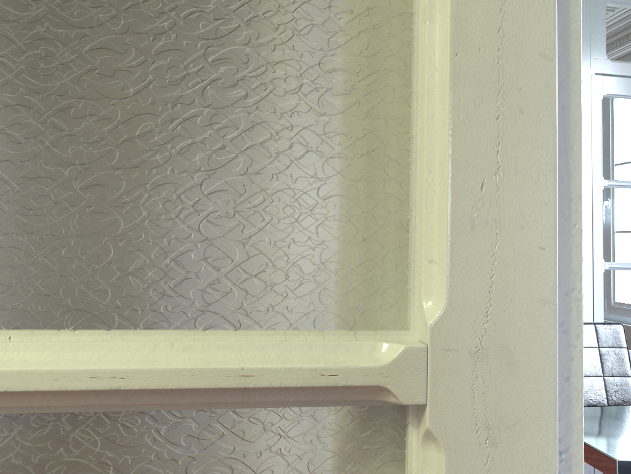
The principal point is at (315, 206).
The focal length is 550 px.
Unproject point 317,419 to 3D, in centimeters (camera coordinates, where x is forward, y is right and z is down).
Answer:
(30, 0, 12)

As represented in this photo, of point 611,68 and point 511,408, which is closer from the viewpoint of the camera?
point 511,408

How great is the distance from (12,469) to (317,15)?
0.29 m

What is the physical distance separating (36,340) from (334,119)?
194mm

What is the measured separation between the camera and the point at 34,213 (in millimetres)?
279

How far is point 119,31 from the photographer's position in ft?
0.96

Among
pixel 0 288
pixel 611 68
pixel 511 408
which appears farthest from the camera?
pixel 611 68

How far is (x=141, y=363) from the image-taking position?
0.27 metres

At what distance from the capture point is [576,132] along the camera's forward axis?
33 cm

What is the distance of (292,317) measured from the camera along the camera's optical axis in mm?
299

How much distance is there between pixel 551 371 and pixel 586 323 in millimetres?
2452

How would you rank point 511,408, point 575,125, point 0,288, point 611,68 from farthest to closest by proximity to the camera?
1. point 611,68
2. point 575,125
3. point 511,408
4. point 0,288

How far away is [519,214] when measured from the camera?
1.01 feet

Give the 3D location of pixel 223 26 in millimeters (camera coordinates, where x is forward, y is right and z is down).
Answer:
(302, -51, -99)

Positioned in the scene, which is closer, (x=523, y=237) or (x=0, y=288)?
(x=0, y=288)

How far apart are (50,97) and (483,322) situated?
0.86ft

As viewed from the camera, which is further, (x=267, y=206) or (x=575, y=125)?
(x=575, y=125)

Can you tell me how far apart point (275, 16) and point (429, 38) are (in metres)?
0.09

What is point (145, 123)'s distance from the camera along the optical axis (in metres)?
0.29

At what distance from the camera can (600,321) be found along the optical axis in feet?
9.19

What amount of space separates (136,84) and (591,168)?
2984 mm

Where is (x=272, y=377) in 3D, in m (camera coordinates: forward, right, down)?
(0.28, -0.02, 0.09)

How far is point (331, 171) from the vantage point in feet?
1.01
